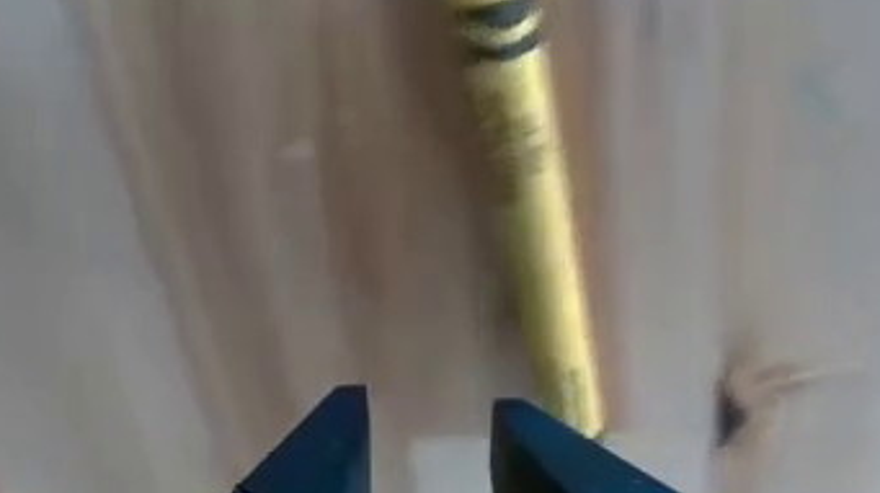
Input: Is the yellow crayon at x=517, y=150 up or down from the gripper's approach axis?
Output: Up.
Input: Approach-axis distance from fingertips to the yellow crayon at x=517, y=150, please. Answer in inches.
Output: 0.2 inches forward.
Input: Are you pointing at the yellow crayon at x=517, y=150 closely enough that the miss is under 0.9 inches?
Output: no
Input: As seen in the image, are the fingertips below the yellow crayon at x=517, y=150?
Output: Yes.
